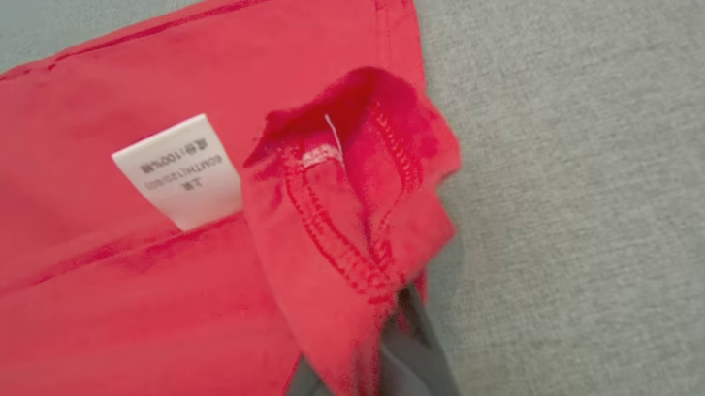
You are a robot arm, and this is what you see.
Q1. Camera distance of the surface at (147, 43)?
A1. 24.2 cm.

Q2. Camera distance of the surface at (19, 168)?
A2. 21.8 cm.

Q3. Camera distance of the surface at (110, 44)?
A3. 25.2 cm.

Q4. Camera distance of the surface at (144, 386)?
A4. 14.2 cm.

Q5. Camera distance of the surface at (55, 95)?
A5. 24.0 cm.

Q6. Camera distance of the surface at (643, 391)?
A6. 11.3 cm.

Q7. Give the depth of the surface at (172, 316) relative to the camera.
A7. 15.4 cm.

